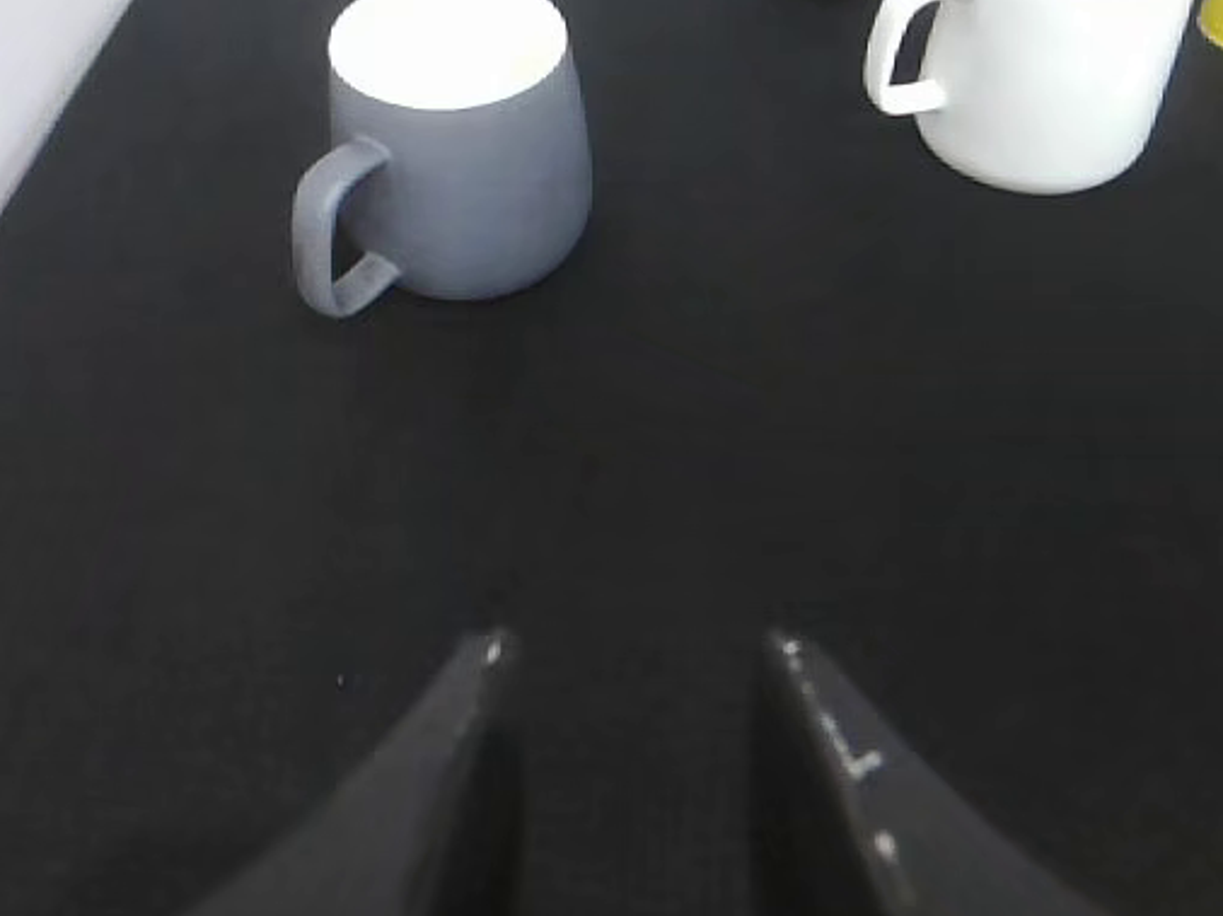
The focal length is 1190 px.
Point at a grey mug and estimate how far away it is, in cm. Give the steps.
Pixel: (450, 138)
Opposite edges: (327, 153), (586, 120)
Span in pixels = √((586 - 327)² + (153 - 120)²) = 261 px
Actual span ≈ 8.7 cm
Distance from the camera = focal length × actual span / span in pixels = 1190 × 8.7 / 261 = 39.7 cm
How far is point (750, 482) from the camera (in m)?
0.35
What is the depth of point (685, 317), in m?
0.40
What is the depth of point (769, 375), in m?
0.39
